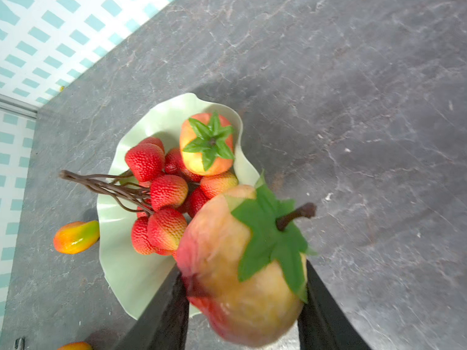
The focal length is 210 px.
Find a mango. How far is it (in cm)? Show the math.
Location: (76, 236)
Opposite edges: (75, 222), (77, 252)
Size in pixels = sqrt((77 - 75)**2 + (252 - 222)**2) = 30 px
Actual size ~ 4.6 cm
Distance = focal length * actual size / size in pixels = 210 * 4.6 / 30 = 32.2 cm
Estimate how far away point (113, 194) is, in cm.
21.0
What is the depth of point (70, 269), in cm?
37.8
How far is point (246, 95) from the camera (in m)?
0.276
